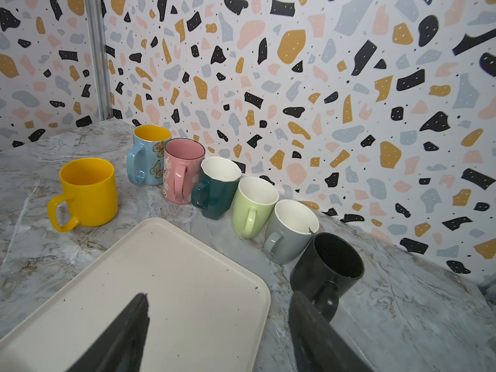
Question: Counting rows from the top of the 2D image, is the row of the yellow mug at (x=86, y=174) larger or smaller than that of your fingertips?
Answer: smaller

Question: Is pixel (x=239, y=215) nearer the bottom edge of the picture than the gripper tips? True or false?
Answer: false

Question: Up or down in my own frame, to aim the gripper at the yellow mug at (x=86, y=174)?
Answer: down

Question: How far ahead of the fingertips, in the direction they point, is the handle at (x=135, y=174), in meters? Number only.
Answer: 0.365

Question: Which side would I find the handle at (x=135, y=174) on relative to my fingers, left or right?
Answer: left

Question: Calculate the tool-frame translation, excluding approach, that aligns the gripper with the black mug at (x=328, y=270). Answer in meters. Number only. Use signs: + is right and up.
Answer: (0.163, -0.157)

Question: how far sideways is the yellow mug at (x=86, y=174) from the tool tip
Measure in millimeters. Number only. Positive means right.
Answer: -244

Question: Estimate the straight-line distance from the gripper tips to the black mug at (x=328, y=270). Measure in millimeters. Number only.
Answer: 275

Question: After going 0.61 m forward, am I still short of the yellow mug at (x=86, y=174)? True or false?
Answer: false

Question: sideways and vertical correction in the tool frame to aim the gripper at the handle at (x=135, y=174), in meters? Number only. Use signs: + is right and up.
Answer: (-0.181, -0.106)

